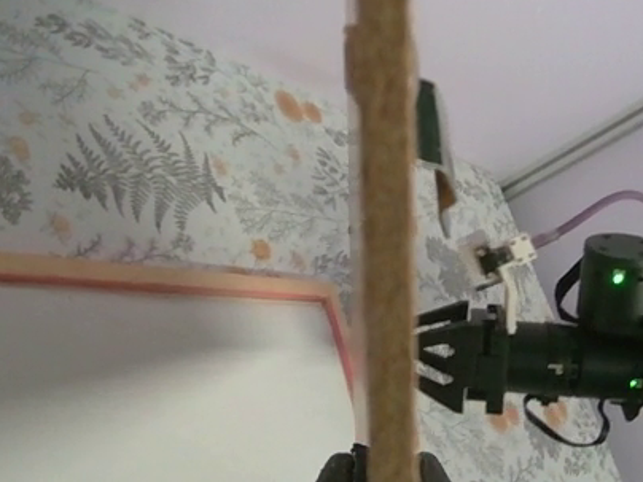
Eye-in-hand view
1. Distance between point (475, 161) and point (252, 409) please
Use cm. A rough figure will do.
68 centimetres.
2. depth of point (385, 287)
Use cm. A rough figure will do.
7 centimetres.
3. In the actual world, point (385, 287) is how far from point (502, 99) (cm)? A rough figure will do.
89 centimetres.
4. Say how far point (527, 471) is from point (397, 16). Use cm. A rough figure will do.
78 centimetres.
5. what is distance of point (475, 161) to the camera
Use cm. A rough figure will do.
106 centimetres.
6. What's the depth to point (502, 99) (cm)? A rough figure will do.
91 centimetres.
